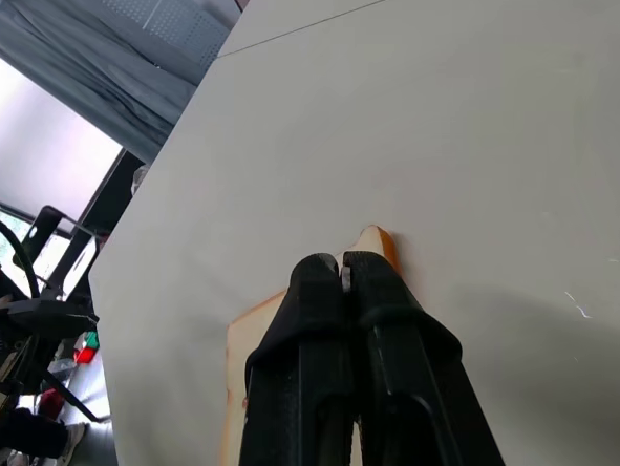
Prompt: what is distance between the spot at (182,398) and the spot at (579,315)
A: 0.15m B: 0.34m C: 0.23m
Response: C

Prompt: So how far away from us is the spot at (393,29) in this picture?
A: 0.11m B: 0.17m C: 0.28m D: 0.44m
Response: C

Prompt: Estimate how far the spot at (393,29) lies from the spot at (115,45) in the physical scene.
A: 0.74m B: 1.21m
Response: B

